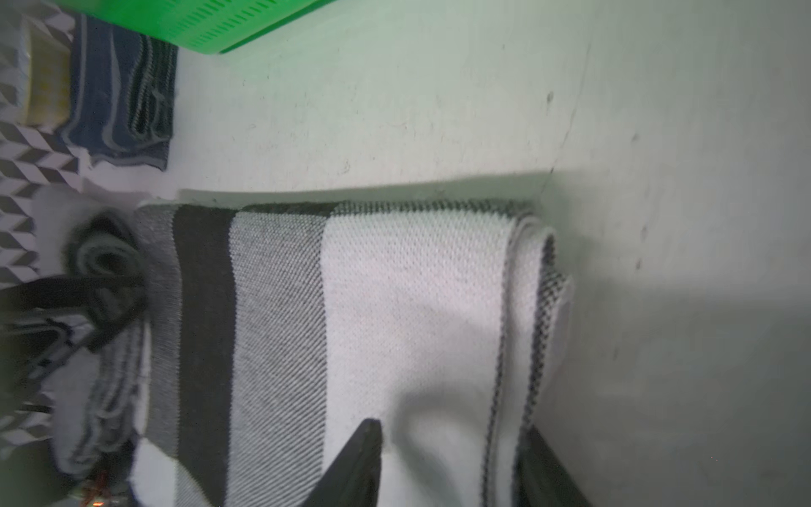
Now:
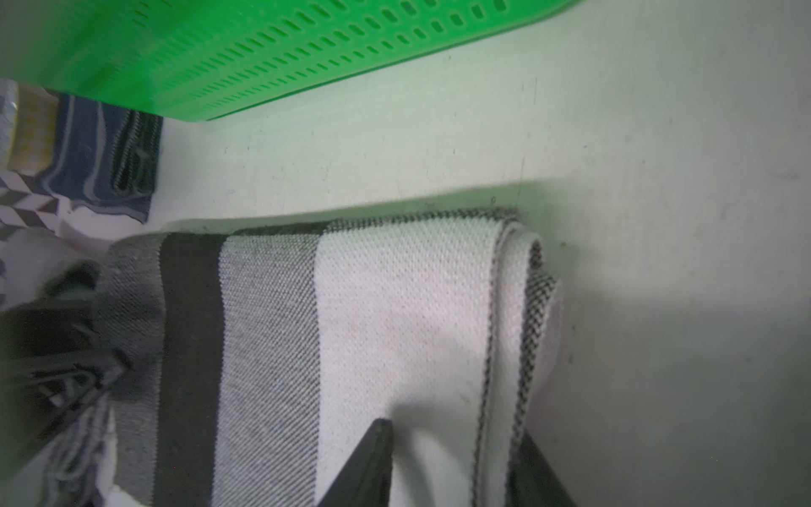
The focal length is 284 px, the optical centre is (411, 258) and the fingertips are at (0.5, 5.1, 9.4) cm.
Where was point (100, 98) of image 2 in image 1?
[110, 19]
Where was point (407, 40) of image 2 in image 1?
out of view
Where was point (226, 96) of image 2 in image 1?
[238, 14]
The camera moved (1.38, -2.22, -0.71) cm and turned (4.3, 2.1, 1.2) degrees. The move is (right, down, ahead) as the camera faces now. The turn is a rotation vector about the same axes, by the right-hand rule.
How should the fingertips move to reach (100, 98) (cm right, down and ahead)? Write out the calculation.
Same point in image 1: (110, 19)
Lens distortion: small, but non-square pixels can throw off triangulation
Estimated depth ≈ 17.6 cm
Right of the camera ≈ -19.3 cm
Down from the camera ≈ -9.3 cm
From the fingertips = (right, down, depth) − fingertips = (-19.3, -9.3, 17.6) − (0.5, 5.1, 9.4) = (-19.8, -14.4, 8.2) cm
Between the fingers? no
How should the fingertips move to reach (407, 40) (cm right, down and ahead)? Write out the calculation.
Same point in image 1: out of view, so can't triangulate
Estimated depth ≈ 11.1 cm
Right of the camera ≈ -0.2 cm
Down from the camera ≈ -8.0 cm
From the fingertips = (right, down, depth) − fingertips = (-0.2, -8.0, 11.1) − (0.5, 5.1, 9.4) = (-0.7, -13.1, 1.7) cm
Between the fingers? no
